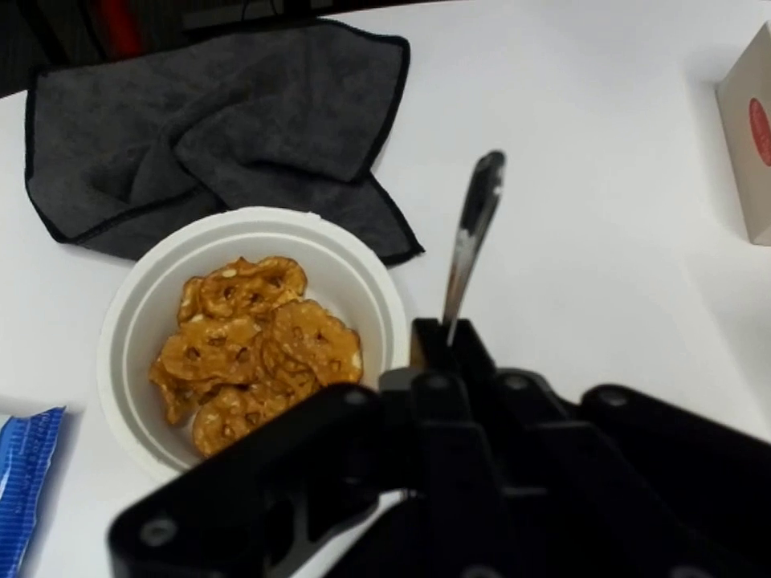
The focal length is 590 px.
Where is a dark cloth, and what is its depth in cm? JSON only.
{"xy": [214, 129], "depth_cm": 38.4}
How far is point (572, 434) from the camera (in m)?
0.102
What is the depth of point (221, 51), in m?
0.451
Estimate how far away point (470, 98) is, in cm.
43.3
